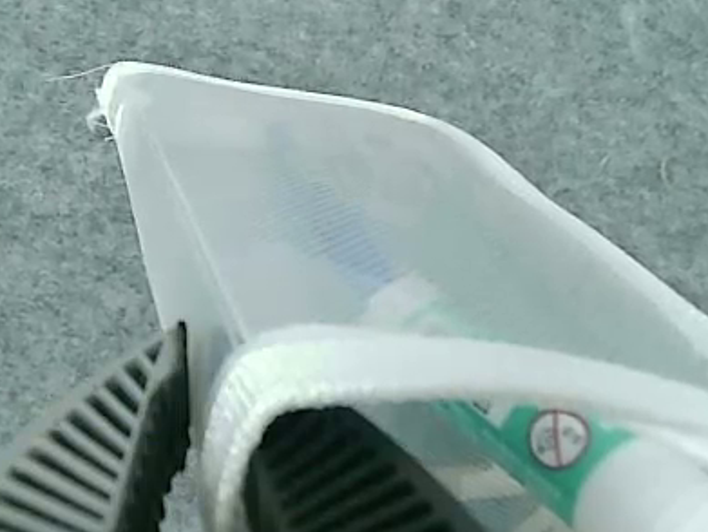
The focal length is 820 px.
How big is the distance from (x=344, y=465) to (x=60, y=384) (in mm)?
210

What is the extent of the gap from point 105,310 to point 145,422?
202 mm

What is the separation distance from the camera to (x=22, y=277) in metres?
0.298

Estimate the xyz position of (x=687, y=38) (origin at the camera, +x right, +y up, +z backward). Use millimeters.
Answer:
(164, 113, -423)

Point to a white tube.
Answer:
(623, 503)

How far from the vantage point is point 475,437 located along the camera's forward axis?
145 millimetres

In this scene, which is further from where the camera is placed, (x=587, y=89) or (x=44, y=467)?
(x=587, y=89)

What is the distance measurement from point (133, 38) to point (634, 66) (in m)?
0.239

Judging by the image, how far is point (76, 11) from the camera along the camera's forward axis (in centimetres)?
35.4

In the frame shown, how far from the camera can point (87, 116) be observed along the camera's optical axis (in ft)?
1.092

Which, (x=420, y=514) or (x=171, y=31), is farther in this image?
(x=171, y=31)

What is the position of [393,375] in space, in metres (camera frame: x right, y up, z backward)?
(0.005, -0.015, -0.110)

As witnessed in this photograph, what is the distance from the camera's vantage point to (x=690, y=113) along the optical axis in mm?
403

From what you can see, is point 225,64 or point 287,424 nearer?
point 287,424

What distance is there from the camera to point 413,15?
1.297ft

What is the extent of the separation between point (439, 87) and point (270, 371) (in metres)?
0.292

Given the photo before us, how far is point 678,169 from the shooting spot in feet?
1.270

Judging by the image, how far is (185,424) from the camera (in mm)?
130
